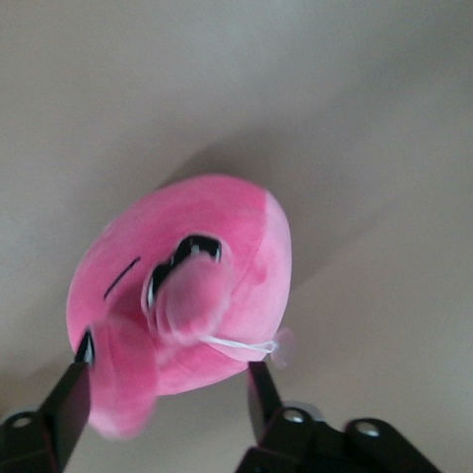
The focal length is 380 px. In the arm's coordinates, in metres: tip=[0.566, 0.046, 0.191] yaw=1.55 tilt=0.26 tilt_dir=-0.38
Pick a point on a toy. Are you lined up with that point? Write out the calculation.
Toy: pixel (182, 287)
Spot straight below the gripper: (174, 345)
Gap right in the image ≈ 0.004 m
Gap up in the image ≈ 0.029 m
Image right, in the arm's axes = (cos(yaw), sin(yaw)) = (cos(1.55), sin(1.55)) = (0.021, 1.000)
Image up, in the arm's axes = (-sin(yaw), cos(yaw)) = (-1.000, 0.021)
Move = gap right × image right + gap up × image up = 0.004 × (0.021, 1.000) + 0.029 × (-1.000, 0.021) = (-0.029, 0.005) m
Target = tip + move = (0.566, 0.046) + (-0.029, 0.005) = (0.537, 0.051) m
Distance to move = √((-0.029)² + 0.005²) = 0.029 m
Lined up (within 0.02 m)? 0.029 ≥ 0.02, so no
